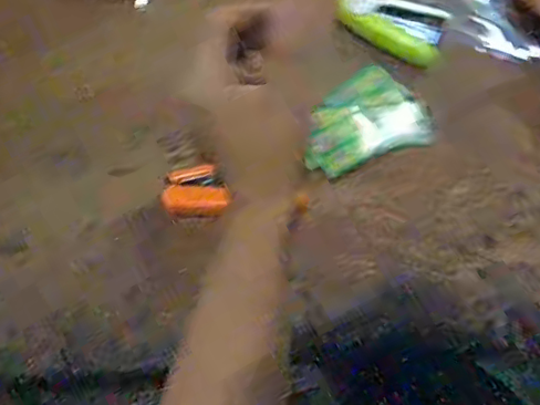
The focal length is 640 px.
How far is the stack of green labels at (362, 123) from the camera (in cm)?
49.0
